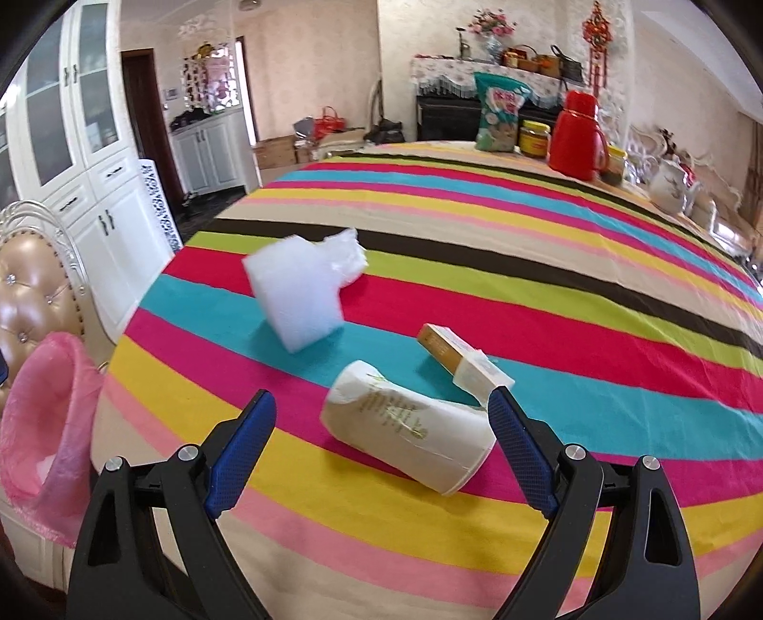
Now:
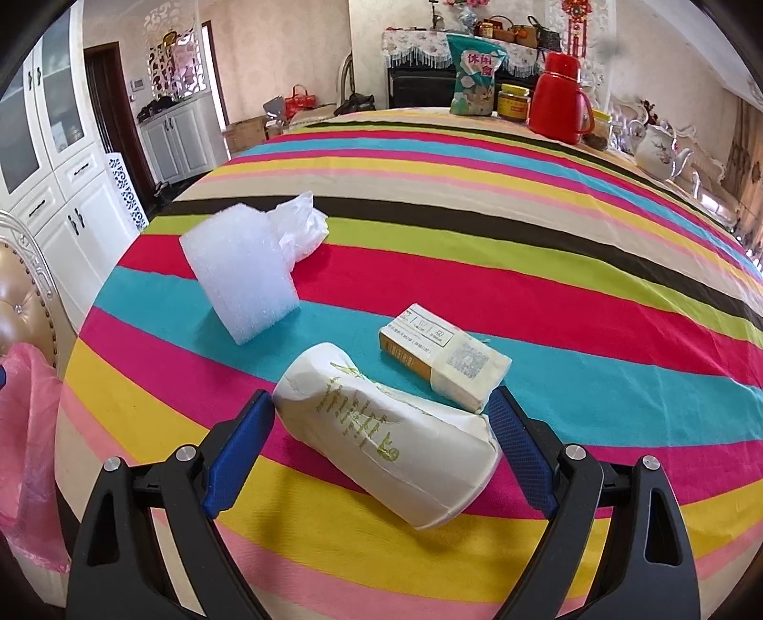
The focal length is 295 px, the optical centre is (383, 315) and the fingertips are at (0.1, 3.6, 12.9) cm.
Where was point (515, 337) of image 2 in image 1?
[520, 360]
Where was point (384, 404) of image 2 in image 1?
[413, 398]
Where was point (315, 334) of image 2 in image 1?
[357, 349]
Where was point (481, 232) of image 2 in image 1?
[498, 270]
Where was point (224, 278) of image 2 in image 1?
[283, 298]
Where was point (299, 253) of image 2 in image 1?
[343, 281]
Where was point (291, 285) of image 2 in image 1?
[338, 308]
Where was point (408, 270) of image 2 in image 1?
[434, 300]
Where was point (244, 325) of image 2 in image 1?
[298, 338]
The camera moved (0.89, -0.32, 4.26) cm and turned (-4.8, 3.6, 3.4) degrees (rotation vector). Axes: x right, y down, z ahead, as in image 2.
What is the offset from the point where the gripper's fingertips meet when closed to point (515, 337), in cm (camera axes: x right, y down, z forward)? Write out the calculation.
In image 1: (520, 360)
Lens distortion: too large to triangulate
Estimated depth ≈ 17.4 cm
Right of the camera ≈ 8.4 cm
Down from the camera ≈ 1.4 cm
Offset = (right, down, depth) - fingertips = (8.4, 1.4, 17.4) - (0.1, 3.6, 12.9) = (8.3, -2.2, 4.5) cm
If I closed now, would that point be between the fingertips? no
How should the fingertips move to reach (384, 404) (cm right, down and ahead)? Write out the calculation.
In image 1: (413, 398)
Lens distortion: small
Without the rotation = (413, 398) rotated by (4.8, -3.6, -3.4) degrees = (398, 370)
Disparity in y = 370 - 404 = -34 px
Pixels from centre = 370 - 315 = 55 px
Depth = (focal length * move down - pixels from centre * move ahead) / disparity = (295 * (-0.32) - 55 * 4.26) / (-34) = (-94.4 - 234.3) / (-34) = -328.7 / (-34) = 9.7 cm
Right of the camera = (x - centre x) * depth / focal length = (384 - 383) * 9.7 / 295 = 0.0 cm
Down from the camera = (y - centre y) * depth / focal length = (404 - 315) * 9.7 / 295 = 2.9 cm
Offset = (right, down, depth) - fingertips = (0.0, 2.9, 9.7) - (0.1, 3.6, 12.9) = (-0.1, -0.7, -3.2) cm
If I closed now, would that point be between the fingertips? maybe
